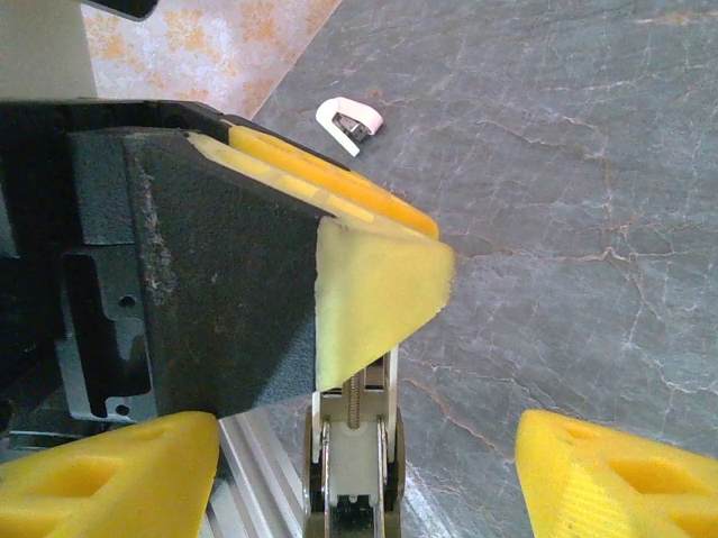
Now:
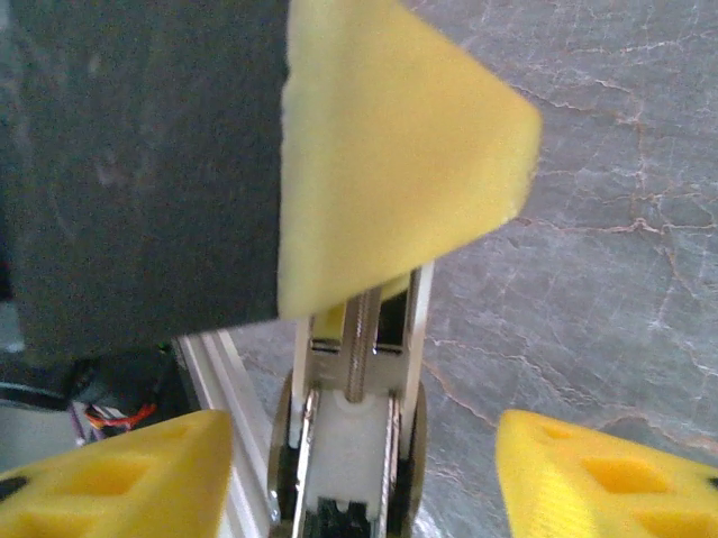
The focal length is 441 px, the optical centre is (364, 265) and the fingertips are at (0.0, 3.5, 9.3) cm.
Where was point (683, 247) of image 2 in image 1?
[648, 273]
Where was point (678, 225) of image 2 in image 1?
[642, 253]
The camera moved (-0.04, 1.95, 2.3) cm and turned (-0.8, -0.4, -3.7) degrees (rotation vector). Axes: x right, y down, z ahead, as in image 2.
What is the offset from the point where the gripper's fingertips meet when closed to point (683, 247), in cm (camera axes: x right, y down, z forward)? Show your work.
In image 1: (648, 273)
Lens distortion: small
Without the rotation = (648, 273) rotated by (0.8, 0.4, 3.7) degrees = (651, 285)
Disparity in y = 285 - 247 = 38 px
Pixels from centre = 285 - 265 = 20 px
Depth = (focal length * move down - pixels from centre * move ahead) / disparity = (441 * 1.95 - 20 * 2.3) / 38 = (859.95 - 46) / 38 = 813.95 / 38 = 21.4 cm
Right of the camera ≈ 15.7 cm
Down from the camera ≈ -0.9 cm
From the fingertips = (right, down, depth) - fingertips = (15.7, -0.9, 21.4) - (0.0, 3.5, 9.3) = (15.7, -4.4, 12.1) cm
Is that point where the fingertips would close? no
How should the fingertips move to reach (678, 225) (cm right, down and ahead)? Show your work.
In image 1: (642, 253)
Lens distortion: small
Without the rotation = (642, 253) rotated by (0.8, 0.4, 3.7) degrees = (647, 265)
Disparity in y = 265 - 225 = 40 px
Pixels from centre = 265 - 265 = 0 px
Depth = (focal length * move down - pixels from centre * move ahead) / disparity = (441 * 1.95 - 0 * 2.3) / 40 = (859.95 - 0) / 40 = 859.95 / 40 = 21.5 cm
Right of the camera ≈ 15.5 cm
Down from the camera ≈ -2.0 cm
From the fingertips = (right, down, depth) - fingertips = (15.5, -2.0, 21.5) - (0.0, 3.5, 9.3) = (15.5, -5.5, 12.2) cm
Is that point where the fingertips would close? no
